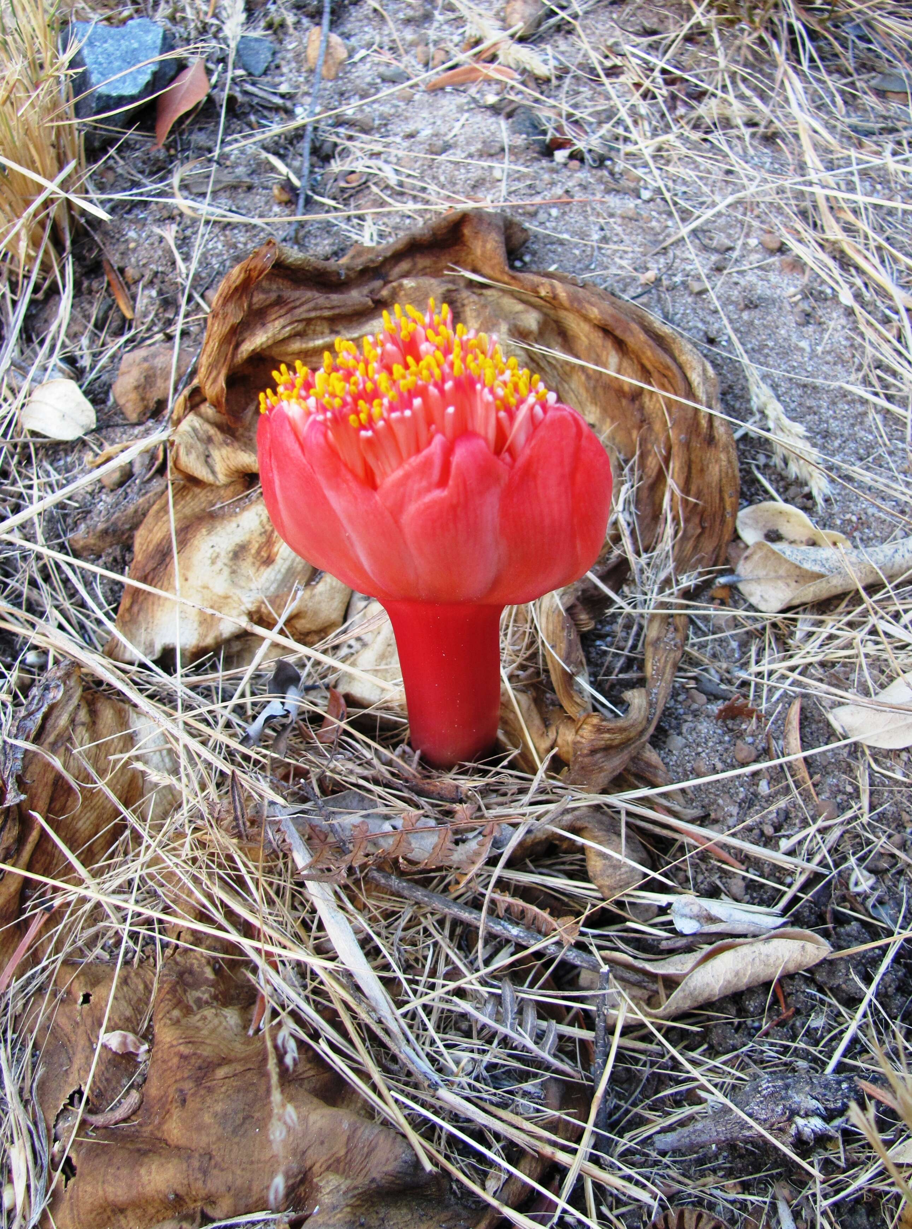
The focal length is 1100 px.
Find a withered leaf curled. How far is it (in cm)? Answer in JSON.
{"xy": [568, 359], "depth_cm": 28.1}
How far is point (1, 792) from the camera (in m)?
0.243
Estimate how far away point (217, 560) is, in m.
0.282
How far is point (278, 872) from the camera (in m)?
0.242
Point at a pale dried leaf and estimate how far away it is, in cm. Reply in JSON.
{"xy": [219, 578], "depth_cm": 28.1}
